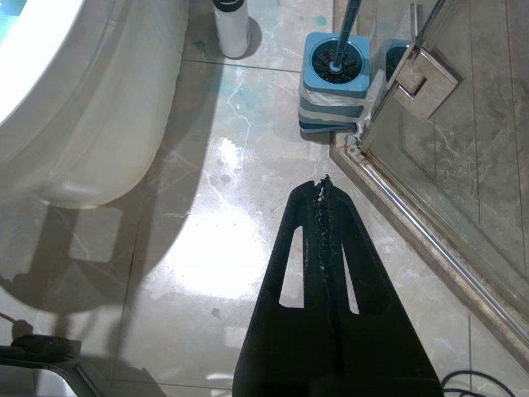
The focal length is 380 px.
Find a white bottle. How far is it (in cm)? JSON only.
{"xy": [233, 19], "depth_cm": 66.0}
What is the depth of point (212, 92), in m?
0.753
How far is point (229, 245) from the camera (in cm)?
67.9
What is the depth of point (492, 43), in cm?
34.3
